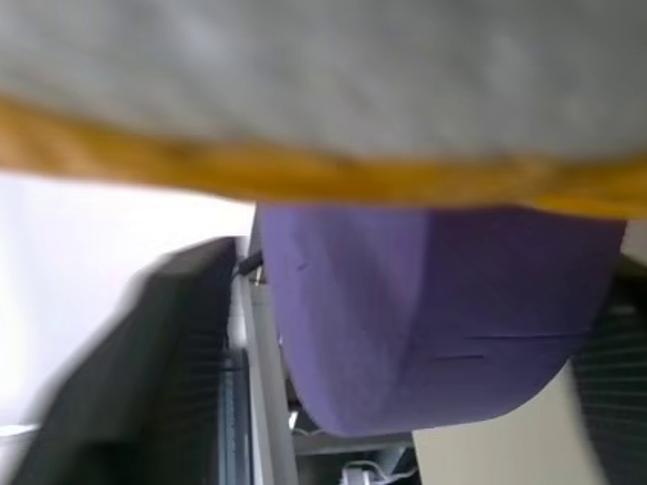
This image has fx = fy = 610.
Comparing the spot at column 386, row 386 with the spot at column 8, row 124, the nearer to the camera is the spot at column 8, row 124.
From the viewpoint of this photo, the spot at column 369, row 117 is 5.6 cm away.
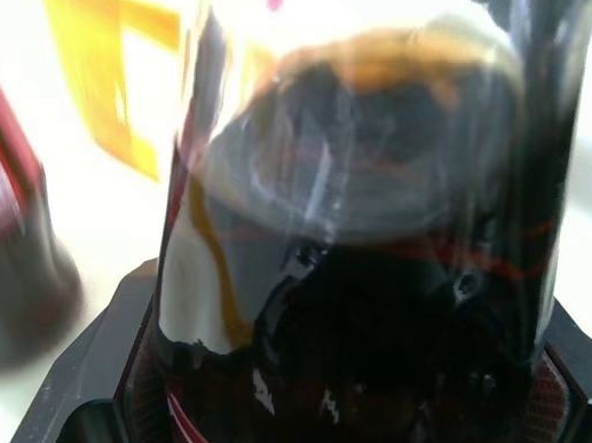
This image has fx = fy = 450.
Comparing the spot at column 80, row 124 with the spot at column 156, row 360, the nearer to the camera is the spot at column 156, row 360.
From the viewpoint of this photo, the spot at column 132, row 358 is 6.2 cm away.
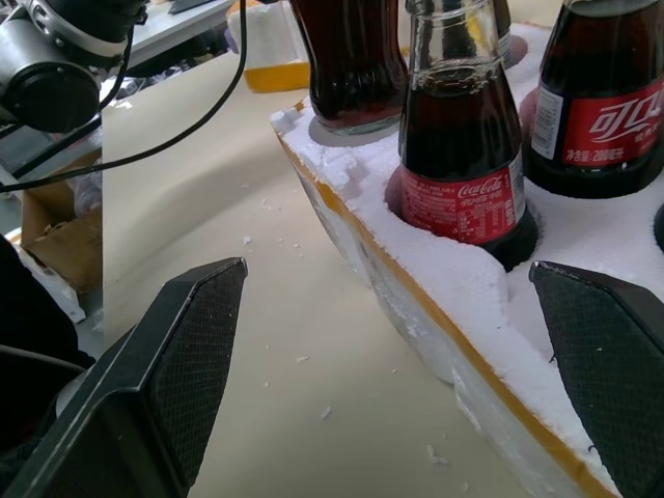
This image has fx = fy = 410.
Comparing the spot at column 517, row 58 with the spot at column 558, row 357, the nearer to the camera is the spot at column 558, row 357.
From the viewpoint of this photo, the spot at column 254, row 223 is 36.3 cm away.
